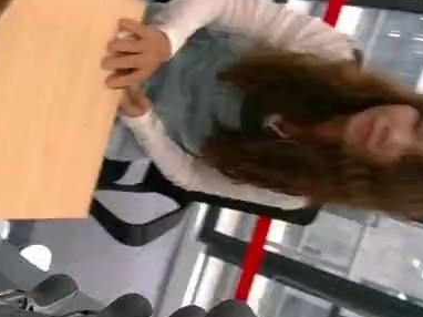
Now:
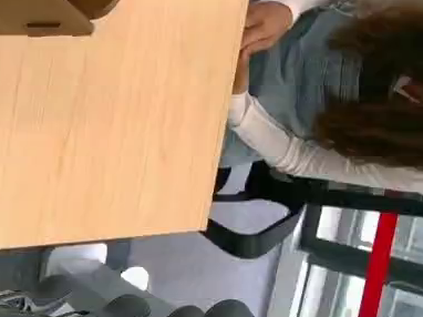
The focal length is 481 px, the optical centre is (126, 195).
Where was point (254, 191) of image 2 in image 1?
[150, 184]
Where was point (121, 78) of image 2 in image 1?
[10, 78]
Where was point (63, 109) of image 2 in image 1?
out of view
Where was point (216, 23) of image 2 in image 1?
[109, 36]
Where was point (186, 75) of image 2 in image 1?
[76, 80]
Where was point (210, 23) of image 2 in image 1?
[103, 36]
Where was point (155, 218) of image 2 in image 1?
[36, 204]
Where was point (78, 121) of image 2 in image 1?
out of view
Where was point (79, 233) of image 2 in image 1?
out of view
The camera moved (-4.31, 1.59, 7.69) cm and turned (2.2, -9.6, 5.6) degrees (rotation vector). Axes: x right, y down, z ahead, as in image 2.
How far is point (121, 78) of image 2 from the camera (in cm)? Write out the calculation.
Match in image 1: (10, 78)
Lens distortion: small
Without the rotation = (10, 78) rotated by (-2.2, 9.6, -5.6) degrees = (84, 108)
Parallax in x = 84 - 121 = -37 px
Pixels from centre = 84 - 126 = -42 px
Depth = (focal length * move right - pixels from centre * move ahead) / parallax = (481 * (-4.31) - (-42) * 7.69) / (-37) = (-2073.11 - (-322.98)) / (-37) = -1750.13 / (-37) = 47.3 cm
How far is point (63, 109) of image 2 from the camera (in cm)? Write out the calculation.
Match in image 1: out of view, so can't triangulate
Depth: about 41.0 cm
